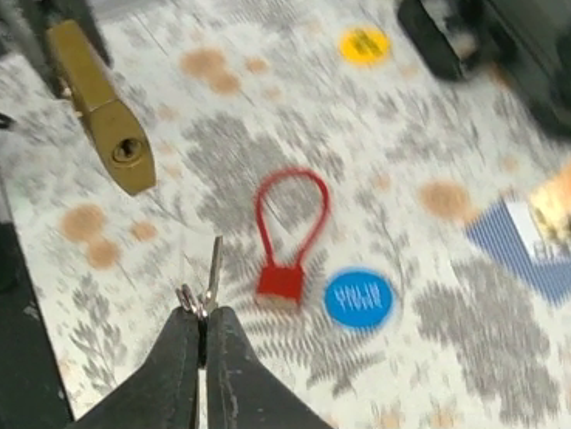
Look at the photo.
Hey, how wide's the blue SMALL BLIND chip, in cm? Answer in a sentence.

The blue SMALL BLIND chip measures 5.0 cm across.

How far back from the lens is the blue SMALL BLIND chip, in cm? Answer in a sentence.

Judging by eye, the blue SMALL BLIND chip is 50.4 cm from the camera.

